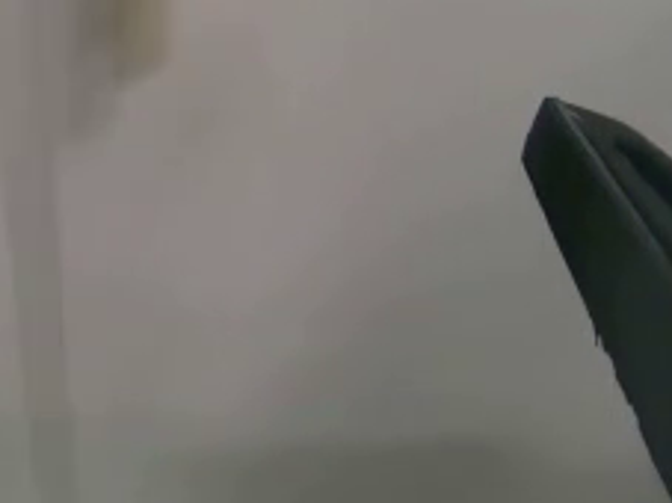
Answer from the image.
1. Looking from the camera, how much further away is pixel (513,326) than pixel (430,167)? [mm]
80
2. Pixel (303,460) — depth? [mm]
488
3. Is the camera closer to pixel (259,332) than to pixel (232,4)?
no
4. What's the depth of pixel (374,25) in this frame? [mm]
308
